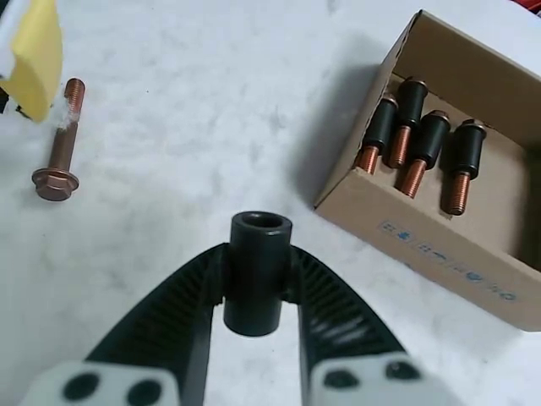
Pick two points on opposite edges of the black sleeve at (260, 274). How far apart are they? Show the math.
Physical span ≈ 2.0 cm
Opposite edges: (229, 272), (289, 276)
Apparent span = √((289 − 229)² + (276 − 272)²) = 60 px
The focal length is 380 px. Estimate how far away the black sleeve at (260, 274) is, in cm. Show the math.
Depth = focal length × physical span / apparent span = 380 × 2.0 / 60 = 12.7 cm
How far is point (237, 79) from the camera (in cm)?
26.5
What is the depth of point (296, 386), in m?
0.188
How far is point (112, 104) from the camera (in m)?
0.239
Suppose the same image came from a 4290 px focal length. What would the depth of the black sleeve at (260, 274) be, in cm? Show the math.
Depth = focal length × physical span / apparent span = 4290 × 2.0 / 60 = 143.0 cm
